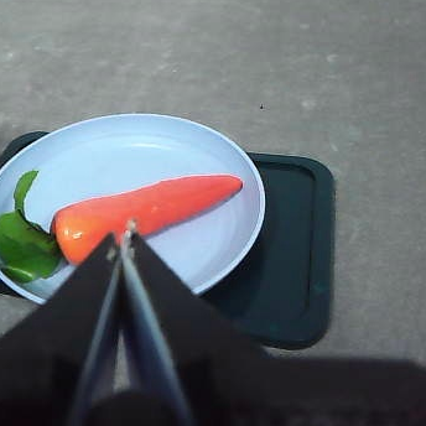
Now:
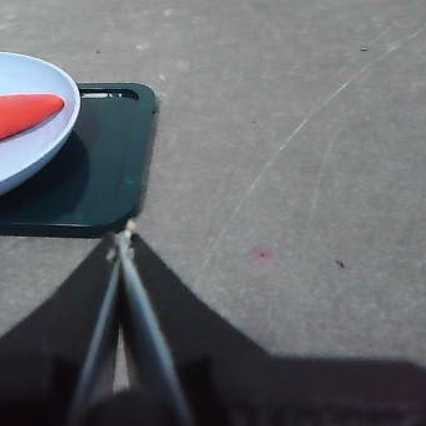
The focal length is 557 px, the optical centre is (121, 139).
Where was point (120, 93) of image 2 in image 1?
[295, 170]
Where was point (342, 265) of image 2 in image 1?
out of view
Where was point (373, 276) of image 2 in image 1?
out of view
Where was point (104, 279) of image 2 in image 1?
on the gripper
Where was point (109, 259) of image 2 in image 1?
on the gripper
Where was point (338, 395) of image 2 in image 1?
on the gripper
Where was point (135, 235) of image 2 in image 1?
on the gripper
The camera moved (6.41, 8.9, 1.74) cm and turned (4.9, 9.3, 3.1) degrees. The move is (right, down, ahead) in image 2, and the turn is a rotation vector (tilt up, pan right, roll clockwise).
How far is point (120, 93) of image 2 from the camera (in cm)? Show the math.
In image 1: (295, 170)
Lens distortion: small
Without the rotation = (295, 170) rotated by (-4.9, -9.3, -3.1) degrees = (203, 209)
Parallax in y = 209 - 93 = 116 px
Pixels from centre = 209 - 139 = 70 px
Depth = (focal length * move down - pixels from centre * move ahead) / parallax = (557 * 8.9 - 70 * 1.74) / 116 = (4957.3 - 121.8) / 116 = 4835.5 / 116 = 41.7 cm
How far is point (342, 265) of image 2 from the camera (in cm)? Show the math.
In image 1: out of view, so can't triangulate
Depth by eye ≈ 27.2 cm
